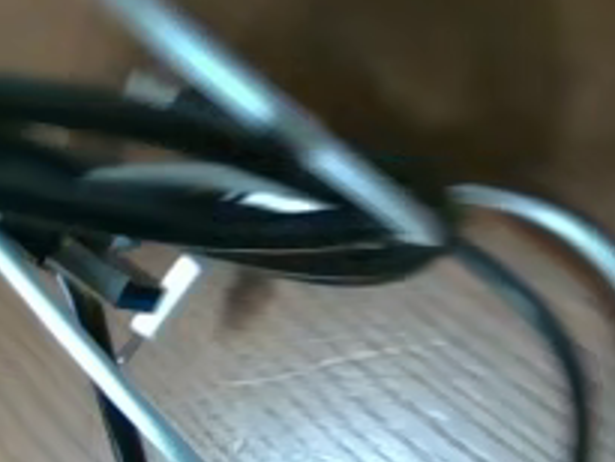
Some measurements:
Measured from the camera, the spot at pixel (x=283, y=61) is 21 centimeters away.
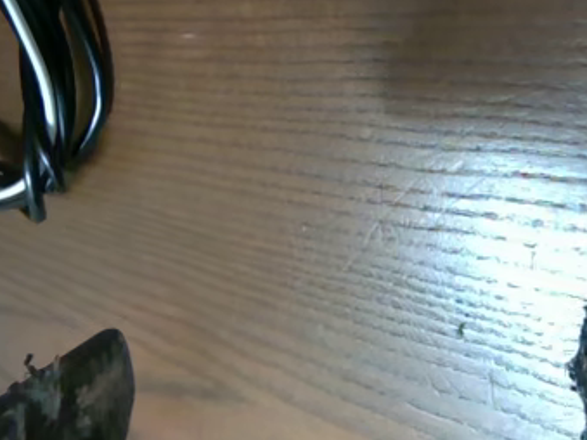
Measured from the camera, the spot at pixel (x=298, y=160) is 15 centimeters away.
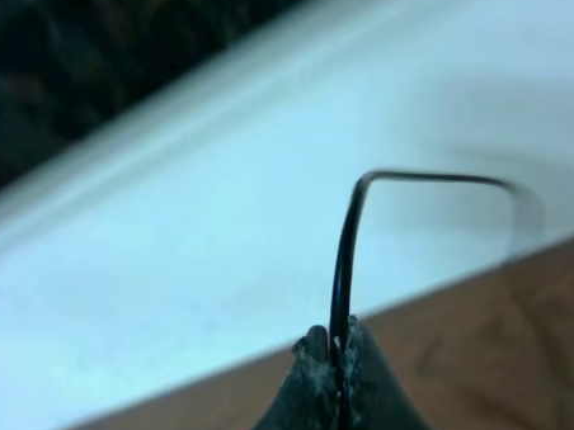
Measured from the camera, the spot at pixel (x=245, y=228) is 42 centimeters away.
